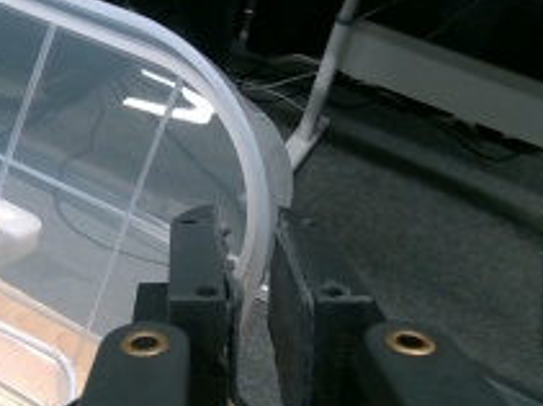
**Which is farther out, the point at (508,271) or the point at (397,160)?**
The point at (397,160).

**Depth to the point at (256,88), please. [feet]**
About 5.9 ft.

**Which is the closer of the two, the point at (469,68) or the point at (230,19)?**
The point at (469,68).

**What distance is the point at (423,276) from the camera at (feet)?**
About 4.5 ft.

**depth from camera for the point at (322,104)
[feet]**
About 5.2 ft.

